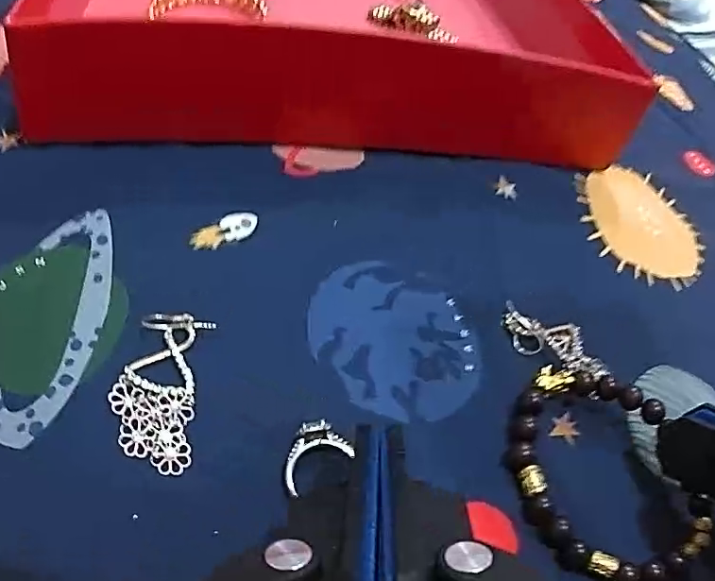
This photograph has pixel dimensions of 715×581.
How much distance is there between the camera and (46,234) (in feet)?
0.523

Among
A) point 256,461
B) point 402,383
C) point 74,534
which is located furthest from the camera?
point 402,383

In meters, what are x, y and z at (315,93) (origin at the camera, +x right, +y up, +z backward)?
(-0.014, 0.065, -0.186)

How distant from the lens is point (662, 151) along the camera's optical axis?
0.896 feet

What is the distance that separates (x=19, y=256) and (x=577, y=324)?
0.589 feet

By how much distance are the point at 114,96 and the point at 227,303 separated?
80 mm

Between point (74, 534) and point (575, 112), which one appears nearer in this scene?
point (74, 534)

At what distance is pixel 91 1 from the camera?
0.241m

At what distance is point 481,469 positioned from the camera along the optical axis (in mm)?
148

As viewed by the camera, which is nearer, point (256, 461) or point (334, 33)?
point (256, 461)

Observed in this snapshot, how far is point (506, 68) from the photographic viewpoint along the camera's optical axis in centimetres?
18.7

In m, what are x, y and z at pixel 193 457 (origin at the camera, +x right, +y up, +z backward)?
(-0.040, -0.040, -0.133)

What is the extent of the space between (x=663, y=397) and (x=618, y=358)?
2.2 cm

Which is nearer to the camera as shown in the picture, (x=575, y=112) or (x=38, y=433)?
(x=38, y=433)

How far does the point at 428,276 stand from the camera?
184mm

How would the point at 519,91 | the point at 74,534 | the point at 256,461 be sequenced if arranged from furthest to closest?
the point at 519,91
the point at 256,461
the point at 74,534

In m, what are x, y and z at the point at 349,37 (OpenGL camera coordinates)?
(-0.003, 0.079, -0.169)

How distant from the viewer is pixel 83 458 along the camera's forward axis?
12.5 centimetres

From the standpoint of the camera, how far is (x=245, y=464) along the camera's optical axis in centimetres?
13.5

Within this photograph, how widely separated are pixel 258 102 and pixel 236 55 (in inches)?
0.81

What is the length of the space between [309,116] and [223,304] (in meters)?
0.075

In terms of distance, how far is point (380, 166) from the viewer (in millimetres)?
208

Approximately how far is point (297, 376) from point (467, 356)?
51mm
